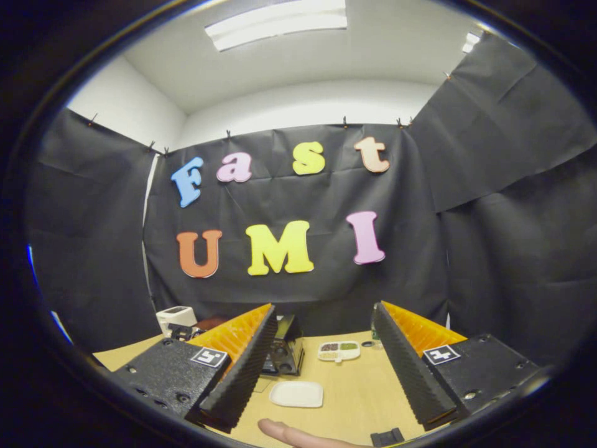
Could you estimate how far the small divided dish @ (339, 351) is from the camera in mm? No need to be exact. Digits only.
601
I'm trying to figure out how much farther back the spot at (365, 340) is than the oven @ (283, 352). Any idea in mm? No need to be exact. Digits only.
230
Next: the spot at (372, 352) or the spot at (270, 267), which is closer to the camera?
spot at (372, 352)
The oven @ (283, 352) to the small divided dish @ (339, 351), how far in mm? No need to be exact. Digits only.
290
